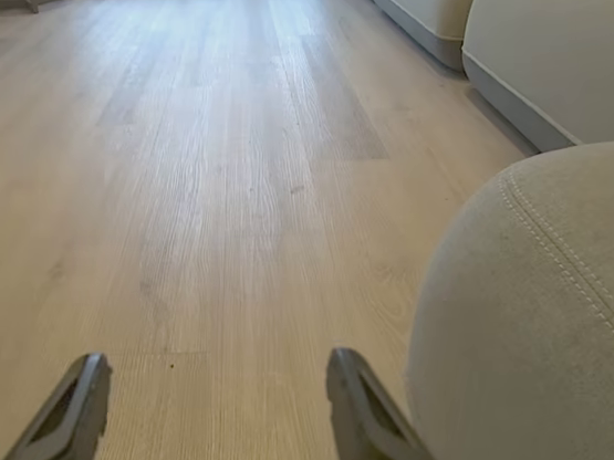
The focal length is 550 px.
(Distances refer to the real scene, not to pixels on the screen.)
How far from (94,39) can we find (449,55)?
5.117 feet

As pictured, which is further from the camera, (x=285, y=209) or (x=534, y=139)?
(x=534, y=139)

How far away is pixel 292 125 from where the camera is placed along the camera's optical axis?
1493 millimetres

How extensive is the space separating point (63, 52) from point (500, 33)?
67.24 inches

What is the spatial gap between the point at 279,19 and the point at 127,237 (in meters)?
1.903

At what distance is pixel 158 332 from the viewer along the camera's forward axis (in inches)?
30.58

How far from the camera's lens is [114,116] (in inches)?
61.98

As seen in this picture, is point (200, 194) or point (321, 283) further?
point (200, 194)

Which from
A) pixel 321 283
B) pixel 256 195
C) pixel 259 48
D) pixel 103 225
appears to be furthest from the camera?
pixel 259 48

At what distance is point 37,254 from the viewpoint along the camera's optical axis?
949 millimetres

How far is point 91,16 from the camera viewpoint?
2.903 m

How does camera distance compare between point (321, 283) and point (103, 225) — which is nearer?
point (321, 283)

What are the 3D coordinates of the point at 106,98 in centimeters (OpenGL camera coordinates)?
(-63.9, 42.1, -172.2)

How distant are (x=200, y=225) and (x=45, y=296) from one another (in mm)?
324

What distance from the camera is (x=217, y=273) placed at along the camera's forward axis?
914mm

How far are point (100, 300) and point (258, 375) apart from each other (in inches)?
12.01

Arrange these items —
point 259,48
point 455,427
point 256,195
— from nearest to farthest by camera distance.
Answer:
point 455,427
point 256,195
point 259,48

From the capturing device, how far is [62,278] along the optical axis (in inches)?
35.01

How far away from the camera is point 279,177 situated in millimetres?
1231

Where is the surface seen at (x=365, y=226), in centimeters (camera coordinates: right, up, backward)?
(10.5, 0.4, -105.4)

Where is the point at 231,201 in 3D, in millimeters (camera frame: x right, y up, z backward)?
(-155, 56, -1128)

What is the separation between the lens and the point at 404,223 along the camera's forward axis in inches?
41.86

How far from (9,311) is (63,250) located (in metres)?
0.182
